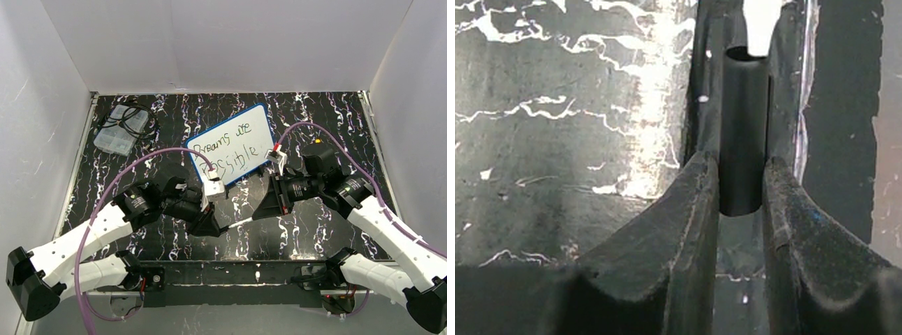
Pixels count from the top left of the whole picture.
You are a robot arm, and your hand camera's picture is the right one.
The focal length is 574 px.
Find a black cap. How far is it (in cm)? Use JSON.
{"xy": [744, 122], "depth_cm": 13.3}
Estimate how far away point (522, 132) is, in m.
0.29
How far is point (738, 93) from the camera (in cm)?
13.0
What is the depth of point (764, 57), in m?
0.13
